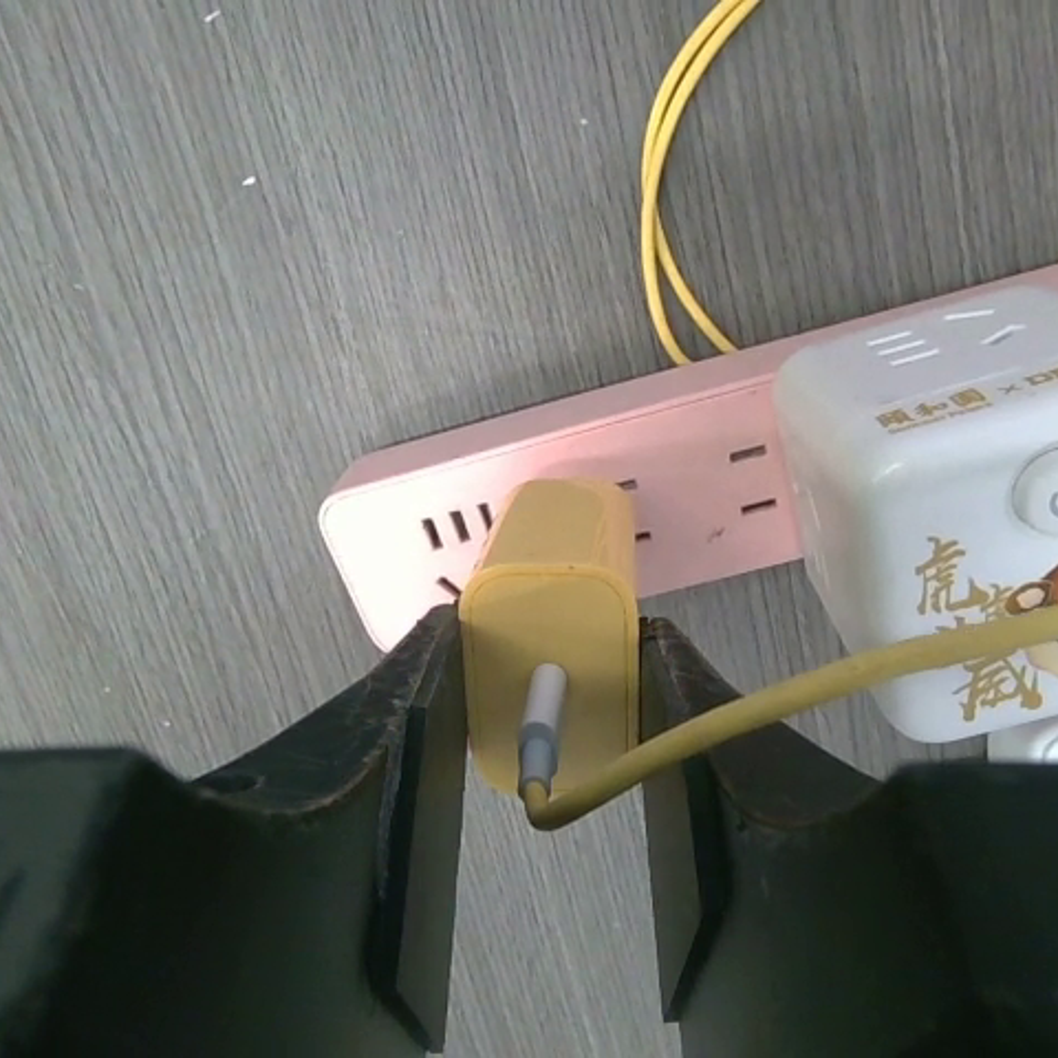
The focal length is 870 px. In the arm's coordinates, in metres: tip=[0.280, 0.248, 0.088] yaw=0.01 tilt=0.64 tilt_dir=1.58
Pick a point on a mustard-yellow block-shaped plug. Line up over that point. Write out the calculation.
Mustard-yellow block-shaped plug: at (549, 596)
Spot straight below the gripper: (558, 632)
Gap right in the picture ≈ -0.001 m
Gap up in the picture ≈ 0.012 m
Picture right, in the arm's axes = (cos(yaw), sin(yaw)) = (cos(0.01), sin(0.01)) = (1.000, 0.010)
Picture up, in the arm's axes = (-sin(yaw), cos(yaw)) = (-0.010, 1.000)
Move = gap right * picture right + gap up * picture up = -0.001 * (1.000, 0.010) + 0.012 * (-0.010, 1.000) = (-0.001, 0.012) m
New position = tip + move = (0.280, 0.248) + (-0.001, 0.012) = (0.279, 0.260) m
Length of the move = sqrt((-0.001)^2 + 0.012^2) = 0.012 m
Lined up to begin with (within 0.02 m)? 0.012 < 0.02, so yes
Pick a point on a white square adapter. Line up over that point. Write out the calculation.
White square adapter: at (1015, 450)
Spot straight below the gripper: (558, 632)
Gap right in the picture ≈ 0.066 m
Gap up in the picture ≈ 0.035 m
Picture right, in the arm's axes = (cos(yaw), sin(yaw)) = (cos(0.01), sin(0.01)) = (1.000, 0.010)
Picture up, in the arm's axes = (-sin(yaw), cos(yaw)) = (-0.010, 1.000)
Move = gap right * picture right + gap up * picture up = 0.066 * (1.000, 0.010) + 0.035 * (-0.010, 1.000) = (0.066, 0.036) m
New position = tip + move = (0.280, 0.248) + (0.066, 0.036) = (0.346, 0.284) m
Length of the move = sqrt(0.066^2 + 0.036^2) = 0.075 m
Lined up to begin with (within 0.02 m)? 0.075 >= 0.02, so no
